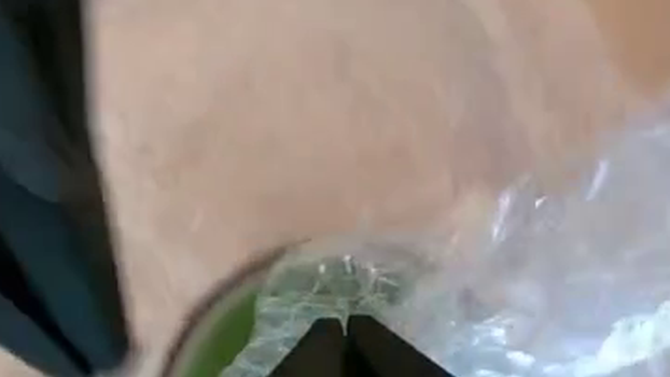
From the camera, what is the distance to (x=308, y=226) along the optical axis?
0.251 m

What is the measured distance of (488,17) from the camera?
27.0 cm

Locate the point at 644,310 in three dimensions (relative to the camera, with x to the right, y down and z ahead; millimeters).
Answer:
(122, 49, 245)

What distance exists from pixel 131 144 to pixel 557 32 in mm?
187

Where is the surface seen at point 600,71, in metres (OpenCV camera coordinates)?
(0.110, -0.048, 0.265)

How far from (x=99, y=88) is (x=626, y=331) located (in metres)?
0.240

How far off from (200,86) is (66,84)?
0.536 ft

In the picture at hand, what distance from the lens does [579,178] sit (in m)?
0.256

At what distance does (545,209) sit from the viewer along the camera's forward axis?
25.3 cm

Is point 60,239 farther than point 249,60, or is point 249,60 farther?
point 249,60

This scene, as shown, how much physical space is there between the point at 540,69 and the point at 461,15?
1.58 inches

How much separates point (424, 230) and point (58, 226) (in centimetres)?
17.1

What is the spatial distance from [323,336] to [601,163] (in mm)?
202

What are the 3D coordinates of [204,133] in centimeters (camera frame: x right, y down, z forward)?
(-5.6, -2.3, 25.9)

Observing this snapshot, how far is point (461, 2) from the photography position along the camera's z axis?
0.271 m

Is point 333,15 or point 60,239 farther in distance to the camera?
point 333,15

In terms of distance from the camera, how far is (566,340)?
241 millimetres

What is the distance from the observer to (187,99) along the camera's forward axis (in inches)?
10.30

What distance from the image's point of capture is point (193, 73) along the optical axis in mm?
264

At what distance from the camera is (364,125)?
10.22 inches

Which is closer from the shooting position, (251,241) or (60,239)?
(60,239)
